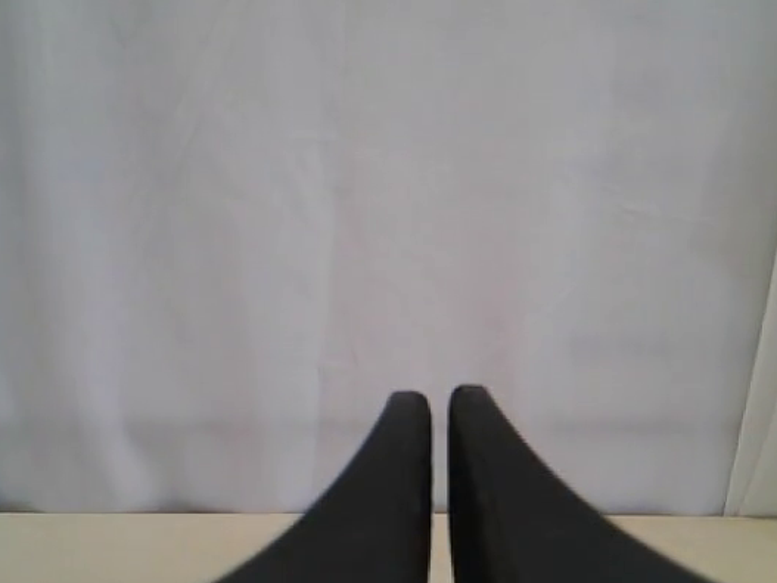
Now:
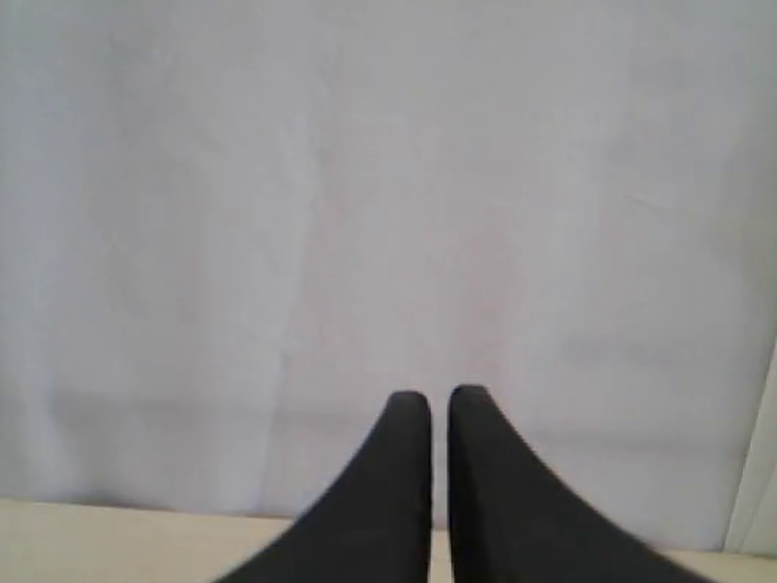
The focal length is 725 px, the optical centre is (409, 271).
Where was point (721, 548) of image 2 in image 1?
[721, 512]
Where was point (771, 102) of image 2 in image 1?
[746, 116]
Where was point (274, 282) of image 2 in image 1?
[306, 312]
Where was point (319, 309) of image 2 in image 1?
[347, 332]
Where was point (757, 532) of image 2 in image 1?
[752, 496]
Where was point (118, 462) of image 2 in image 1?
[187, 473]
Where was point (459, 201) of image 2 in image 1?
[464, 229]
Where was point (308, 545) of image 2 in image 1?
on the gripper
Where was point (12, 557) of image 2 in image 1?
[109, 565]
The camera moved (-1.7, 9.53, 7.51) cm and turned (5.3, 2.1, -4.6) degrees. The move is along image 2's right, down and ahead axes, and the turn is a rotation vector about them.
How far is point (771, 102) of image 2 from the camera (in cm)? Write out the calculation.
In image 1: (746, 116)
Lens distortion: small
Without the rotation = (746, 116) rotated by (-5.3, -2.1, 4.6) degrees = (718, 212)
Disparity in y = 212 − 102 = 110 px
Pixels from centre = 212 − 271 = -59 px
Depth = (focal length × move down − pixels from centre × move ahead) ÷ disparity = (725 × 9.53 − (-59) × 7.51) ÷ 110 = (6909.25 − (-443.09)) ÷ 110 = 7352.34 ÷ 110 = 66.8 cm
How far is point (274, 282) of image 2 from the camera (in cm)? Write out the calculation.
In image 1: (306, 312)
Lens distortion: small
Without the rotation = (306, 312) rotated by (-5.3, -2.1, 4.6) degrees = (272, 371)
Disparity in y = 371 − 282 = 89 px
Pixels from centre = 371 − 271 = 100 px
Depth = (focal length × move down − pixels from centre × move ahead) ÷ disparity = (725 × 9.53 − 100 × 7.51) ÷ 89 = (6909.25 − 751) ÷ 89 = 6158.25 ÷ 89 = 69.2 cm
